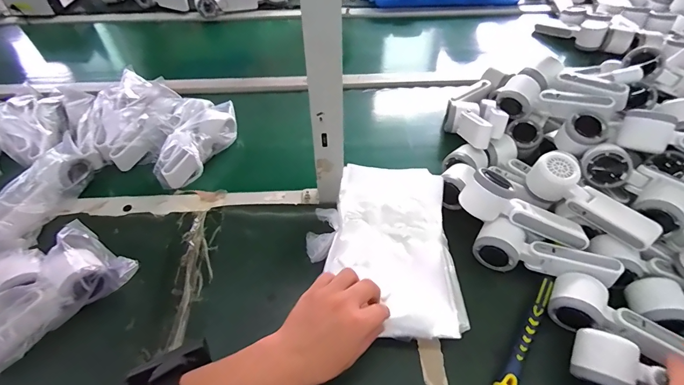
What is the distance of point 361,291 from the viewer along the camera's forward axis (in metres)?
0.378

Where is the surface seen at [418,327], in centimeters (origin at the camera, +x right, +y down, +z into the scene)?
(8.7, 15.4, 41.6)

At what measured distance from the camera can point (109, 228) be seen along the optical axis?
1.837ft

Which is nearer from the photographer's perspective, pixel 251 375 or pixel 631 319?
pixel 251 375

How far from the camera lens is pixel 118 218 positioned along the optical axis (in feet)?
1.884

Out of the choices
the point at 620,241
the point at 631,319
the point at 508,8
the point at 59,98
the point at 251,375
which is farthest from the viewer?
the point at 508,8

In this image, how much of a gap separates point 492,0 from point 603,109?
25.69 inches

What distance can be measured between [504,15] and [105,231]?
1.146 meters

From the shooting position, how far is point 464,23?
3.654 feet

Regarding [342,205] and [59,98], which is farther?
[59,98]

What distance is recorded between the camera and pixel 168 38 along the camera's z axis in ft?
3.639

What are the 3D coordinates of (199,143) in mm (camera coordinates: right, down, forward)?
(-247, -85, 630)

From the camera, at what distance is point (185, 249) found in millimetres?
538

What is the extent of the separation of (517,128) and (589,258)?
0.261 metres

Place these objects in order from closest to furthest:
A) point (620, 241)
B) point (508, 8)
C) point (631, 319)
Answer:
point (631, 319), point (620, 241), point (508, 8)

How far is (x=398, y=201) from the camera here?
20.03 inches

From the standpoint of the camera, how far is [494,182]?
19.46 inches

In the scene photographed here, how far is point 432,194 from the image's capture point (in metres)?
0.508

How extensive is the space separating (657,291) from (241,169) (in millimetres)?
681

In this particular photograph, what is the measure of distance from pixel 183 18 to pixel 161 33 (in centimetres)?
10.2

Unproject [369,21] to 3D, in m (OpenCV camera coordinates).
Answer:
(0.084, -0.518, 1.107)

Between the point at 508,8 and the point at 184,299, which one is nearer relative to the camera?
the point at 184,299

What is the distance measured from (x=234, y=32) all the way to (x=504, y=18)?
0.811 meters
